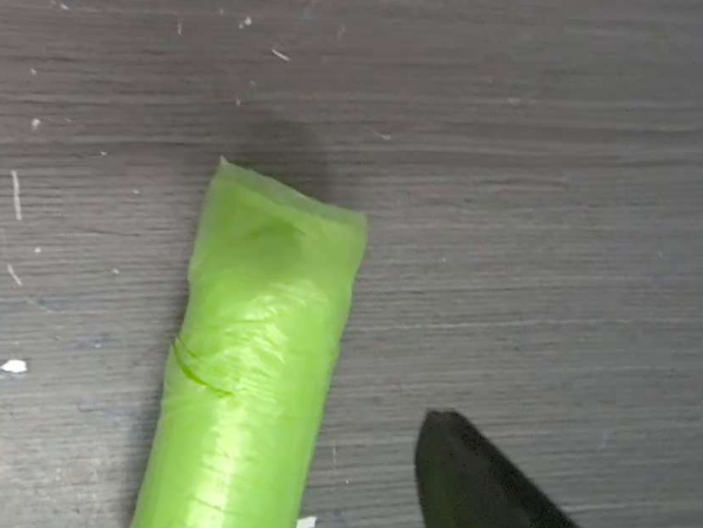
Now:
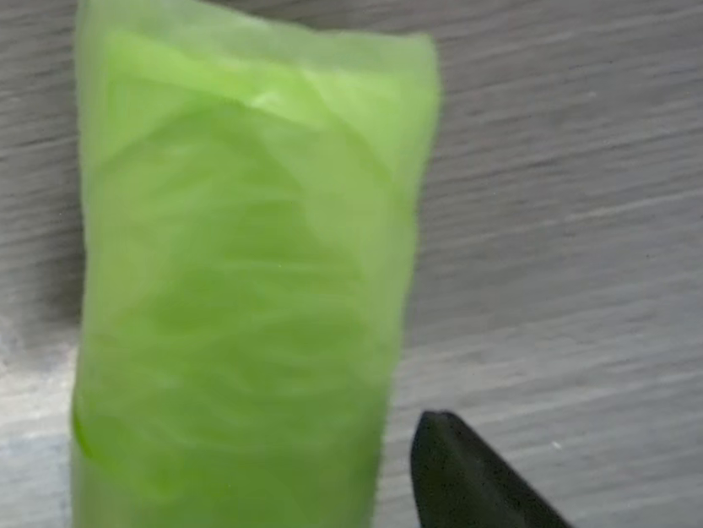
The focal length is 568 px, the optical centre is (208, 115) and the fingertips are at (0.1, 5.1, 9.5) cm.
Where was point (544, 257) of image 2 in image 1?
[414, 346]
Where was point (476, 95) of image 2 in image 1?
[385, 248]
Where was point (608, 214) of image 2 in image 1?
[449, 327]
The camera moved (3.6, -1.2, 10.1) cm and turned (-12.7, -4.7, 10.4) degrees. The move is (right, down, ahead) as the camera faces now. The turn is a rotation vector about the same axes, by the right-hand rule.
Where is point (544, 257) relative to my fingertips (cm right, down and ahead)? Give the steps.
In image 1: (414, 346)
Lens distortion: small, but non-square pixels can throw off triangulation
Depth: about 11.9 cm
Right of the camera: about 7.1 cm
Down from the camera: about 2.8 cm
Offset = (right, down, depth) - fingertips = (7.1, 2.8, 11.9) - (0.1, 5.1, 9.5) = (7.0, -2.3, 2.4) cm
Between the fingers? no
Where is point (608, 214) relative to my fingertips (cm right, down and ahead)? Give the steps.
In image 1: (449, 327)
Lens distortion: small
Without the rotation = (449, 327) rotated by (12.7, 4.7, -10.4) degrees = (516, 149)
Disparity in x = 516 - 608 = -92 px
Pixels from centre = 516 - 208 = 308 px
Depth = (focal length * move right - pixels from centre * move ahead) / disparity = (568 * 3.6 - 308 * 10.1) / (-92) = (2044.8 - 3110.8) / (-92) = -1066 / (-92) = 11.6 cm
Right of the camera = (x - centre x) * depth / focal length = (608 - 208) * 11.6 / 568 = 8.2 cm
Down from the camera = (y - centre y) * depth / focal length = (214 - 115) * 11.6 / 568 = 2.0 cm
Offset = (right, down, depth) - fingertips = (8.2, 2.0, 11.6) - (0.1, 5.1, 9.5) = (8.1, -3.1, 2.1) cm
Between the fingers? no
